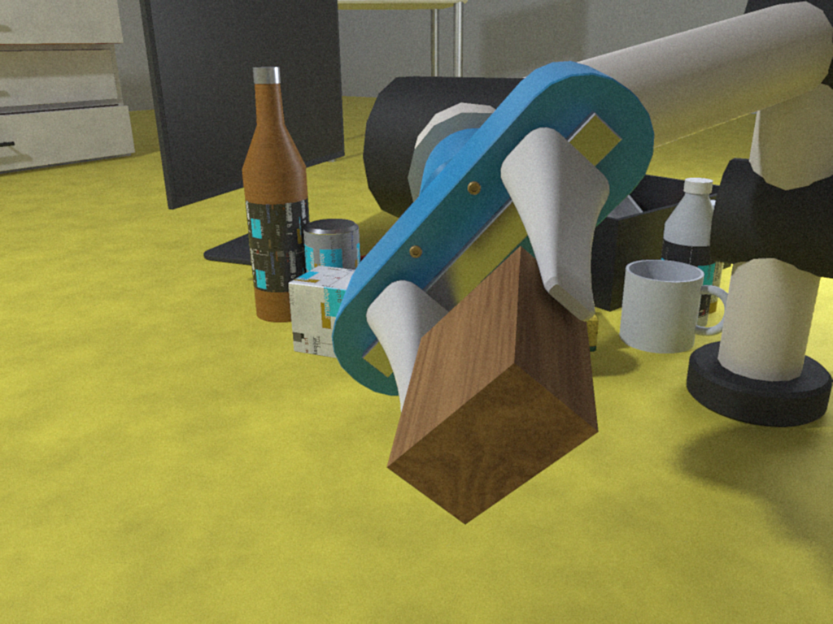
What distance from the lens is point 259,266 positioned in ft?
2.826

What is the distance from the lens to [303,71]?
47.49 inches

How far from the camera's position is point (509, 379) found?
150 mm

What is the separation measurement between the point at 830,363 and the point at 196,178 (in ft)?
2.694

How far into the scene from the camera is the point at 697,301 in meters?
0.773

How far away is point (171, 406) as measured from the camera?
2.227 feet

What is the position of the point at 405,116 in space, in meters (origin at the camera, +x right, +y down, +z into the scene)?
(-0.007, -0.119, 0.427)

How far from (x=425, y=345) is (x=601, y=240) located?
0.724 m

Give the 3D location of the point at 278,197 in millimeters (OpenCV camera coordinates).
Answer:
(-162, -134, 825)

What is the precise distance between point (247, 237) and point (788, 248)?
888 millimetres

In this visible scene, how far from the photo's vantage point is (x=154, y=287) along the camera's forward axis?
1.015 metres

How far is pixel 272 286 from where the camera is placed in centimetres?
86.4

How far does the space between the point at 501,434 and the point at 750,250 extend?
0.531 meters

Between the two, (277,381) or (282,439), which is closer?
(282,439)

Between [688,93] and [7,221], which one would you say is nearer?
[688,93]

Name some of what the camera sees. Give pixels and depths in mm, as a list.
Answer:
- block [495,393]: 152 mm
- mug [665,306]: 762 mm

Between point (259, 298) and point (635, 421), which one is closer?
point (635, 421)

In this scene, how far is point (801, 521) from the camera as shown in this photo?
507mm
